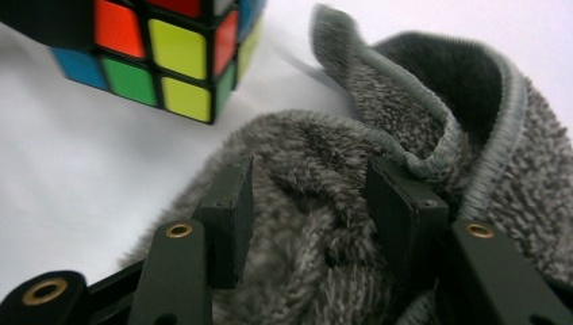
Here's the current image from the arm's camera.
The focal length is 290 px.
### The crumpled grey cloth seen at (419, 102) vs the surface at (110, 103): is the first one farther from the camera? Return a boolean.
False

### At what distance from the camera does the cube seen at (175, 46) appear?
Maybe 3.6 in.

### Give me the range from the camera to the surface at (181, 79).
About 4.0 in.

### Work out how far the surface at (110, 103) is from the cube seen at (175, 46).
Looks like 3.4 in.

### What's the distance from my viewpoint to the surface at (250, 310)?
The surface at (250, 310) sits about 3.4 in away.

